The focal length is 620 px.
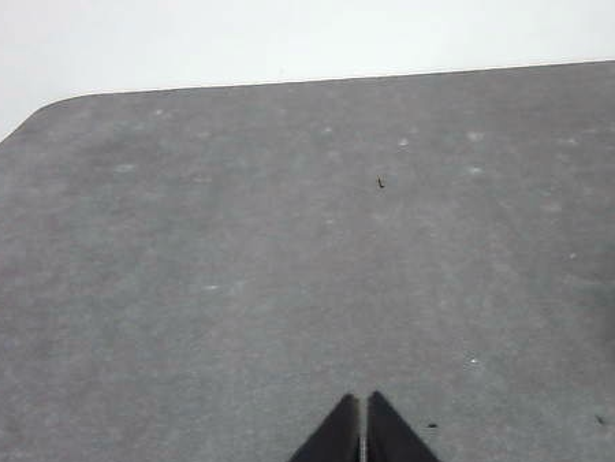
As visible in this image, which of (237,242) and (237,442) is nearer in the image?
(237,442)

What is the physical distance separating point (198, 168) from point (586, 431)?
1.208 ft

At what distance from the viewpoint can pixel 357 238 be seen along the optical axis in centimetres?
40.6

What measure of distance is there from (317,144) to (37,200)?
22.7cm

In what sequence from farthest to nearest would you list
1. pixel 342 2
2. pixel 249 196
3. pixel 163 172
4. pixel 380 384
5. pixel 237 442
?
pixel 342 2 → pixel 163 172 → pixel 249 196 → pixel 380 384 → pixel 237 442

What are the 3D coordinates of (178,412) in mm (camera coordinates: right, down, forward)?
(-59, 83, 286)

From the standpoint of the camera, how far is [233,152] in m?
0.549

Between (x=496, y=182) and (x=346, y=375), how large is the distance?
232 millimetres

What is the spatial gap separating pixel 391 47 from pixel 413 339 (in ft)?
1.515

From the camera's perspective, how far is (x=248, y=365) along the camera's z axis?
308 mm

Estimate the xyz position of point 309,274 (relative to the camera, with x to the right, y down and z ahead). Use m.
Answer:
(0.001, 0.026, 0.375)

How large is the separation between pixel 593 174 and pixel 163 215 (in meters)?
0.321

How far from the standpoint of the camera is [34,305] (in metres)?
0.370

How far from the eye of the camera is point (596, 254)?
36.6 centimetres

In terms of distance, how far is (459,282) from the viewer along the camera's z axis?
354 mm

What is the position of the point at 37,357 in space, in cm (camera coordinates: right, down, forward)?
(-13.7, 6.5, 33.0)

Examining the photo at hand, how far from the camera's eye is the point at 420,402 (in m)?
0.275

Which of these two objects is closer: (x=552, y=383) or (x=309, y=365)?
(x=552, y=383)

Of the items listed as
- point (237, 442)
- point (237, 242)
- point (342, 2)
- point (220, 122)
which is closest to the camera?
point (237, 442)

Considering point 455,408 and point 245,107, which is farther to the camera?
point 245,107

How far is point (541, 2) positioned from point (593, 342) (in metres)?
0.494

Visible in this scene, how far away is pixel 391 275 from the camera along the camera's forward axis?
0.366m

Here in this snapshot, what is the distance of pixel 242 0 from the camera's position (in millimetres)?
668
